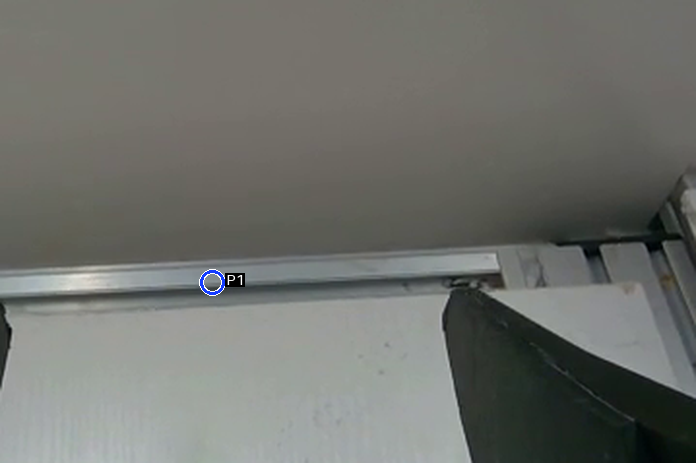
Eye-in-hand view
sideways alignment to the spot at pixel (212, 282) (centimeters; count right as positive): -1.1
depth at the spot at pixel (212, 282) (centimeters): 33.0
